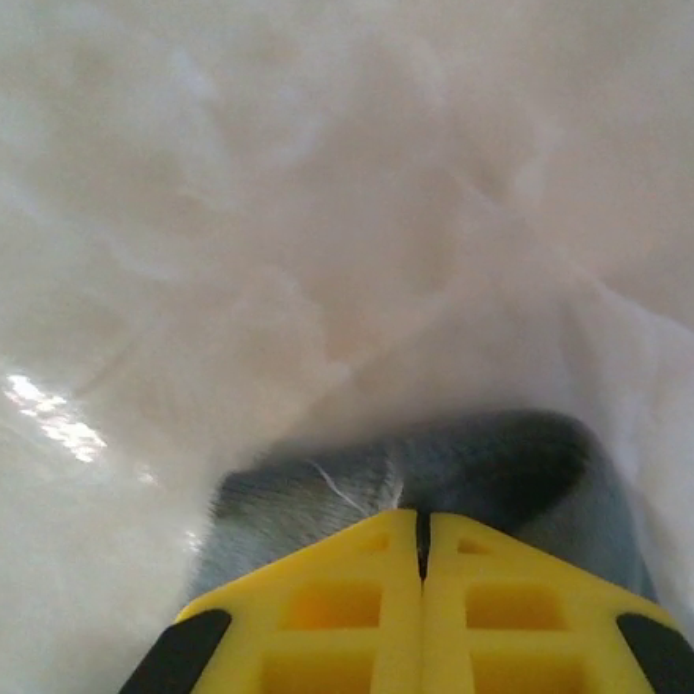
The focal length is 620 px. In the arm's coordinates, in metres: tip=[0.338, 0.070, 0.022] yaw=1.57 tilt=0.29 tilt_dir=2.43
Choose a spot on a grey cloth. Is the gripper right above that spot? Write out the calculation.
Grey cloth: pixel (477, 466)
Going straight down, the gripper lands at: (415, 521)
Error right in the image ≈ 0.010 m
Error up in the image ≈ 0.009 m
Image right, in the arm's axes = (cos(yaw), sin(yaw)) = (cos(1.57), sin(1.57)) = (0.001, 1.000)
Image up, in the arm's axes = (-sin(yaw), cos(yaw)) = (-1.000, 0.001)
Move = error right × image right + error up × image up = 0.010 × (0.001, 1.000) + 0.009 × (-1.000, 0.001) = (-0.009, 0.010) m
New position = tip + move = (0.338, 0.070) + (-0.009, 0.010) = (0.329, 0.080) m
Distance to move = √((-0.009)² + 0.010²) = 0.013 m
Lined up (within 0.02 m)? 0.013 < 0.02, so yes
